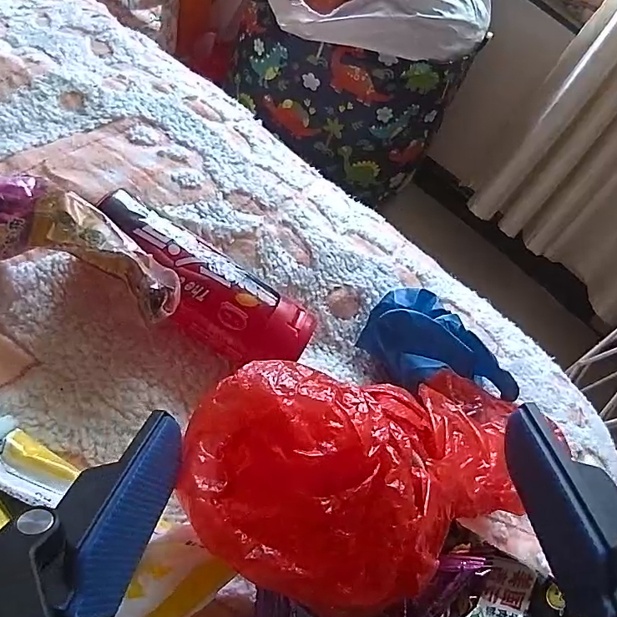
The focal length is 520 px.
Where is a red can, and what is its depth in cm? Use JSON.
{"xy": [233, 311], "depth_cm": 17.0}
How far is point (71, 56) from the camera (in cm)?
25.4
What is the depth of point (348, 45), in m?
0.883
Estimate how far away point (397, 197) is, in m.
1.330
